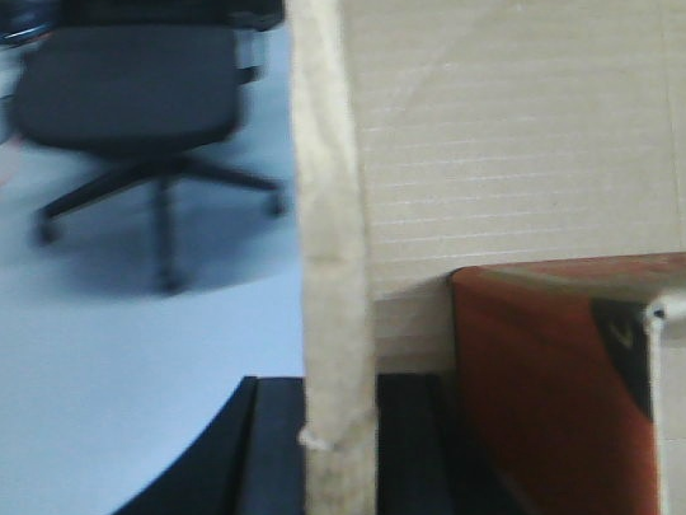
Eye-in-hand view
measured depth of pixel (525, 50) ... 25.4 centimetres
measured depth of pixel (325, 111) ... 8.1 centimetres
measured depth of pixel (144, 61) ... 108.3 centimetres
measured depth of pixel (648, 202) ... 25.7 centimetres
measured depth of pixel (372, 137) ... 24.7 centimetres
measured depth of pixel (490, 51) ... 25.2 centimetres
